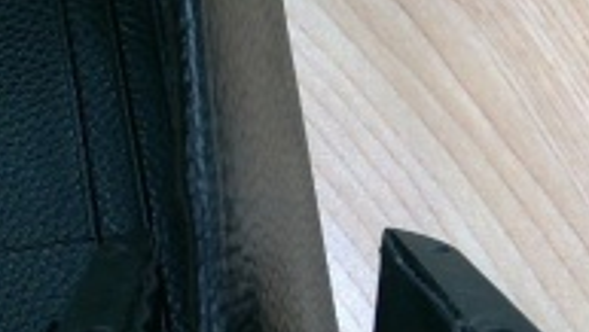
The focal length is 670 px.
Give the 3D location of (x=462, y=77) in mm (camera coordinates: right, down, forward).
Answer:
(42, -22, 180)

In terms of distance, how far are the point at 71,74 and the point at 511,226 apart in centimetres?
11.3

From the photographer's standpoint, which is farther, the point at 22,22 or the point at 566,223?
the point at 566,223

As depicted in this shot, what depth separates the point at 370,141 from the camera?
16.9 centimetres

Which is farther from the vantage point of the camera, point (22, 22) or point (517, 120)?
point (517, 120)

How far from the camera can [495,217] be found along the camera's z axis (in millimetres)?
174

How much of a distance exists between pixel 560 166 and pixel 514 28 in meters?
0.04

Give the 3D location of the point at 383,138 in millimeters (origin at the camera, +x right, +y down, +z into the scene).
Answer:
(21, -6, 170)

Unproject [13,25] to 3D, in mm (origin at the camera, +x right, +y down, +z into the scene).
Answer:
(-62, -31, 145)

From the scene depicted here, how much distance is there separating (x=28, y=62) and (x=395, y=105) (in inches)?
3.49

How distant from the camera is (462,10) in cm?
18.4

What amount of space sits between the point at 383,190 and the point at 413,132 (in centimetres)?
1.7

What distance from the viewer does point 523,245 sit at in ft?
0.57

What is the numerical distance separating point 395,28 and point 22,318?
0.12m

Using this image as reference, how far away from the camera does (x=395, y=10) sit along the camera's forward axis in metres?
0.18

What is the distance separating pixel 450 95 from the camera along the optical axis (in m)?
0.18

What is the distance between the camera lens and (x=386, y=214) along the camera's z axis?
0.546ft

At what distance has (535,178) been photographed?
179mm

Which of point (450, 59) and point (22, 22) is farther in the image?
point (450, 59)

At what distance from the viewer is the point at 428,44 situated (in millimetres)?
179
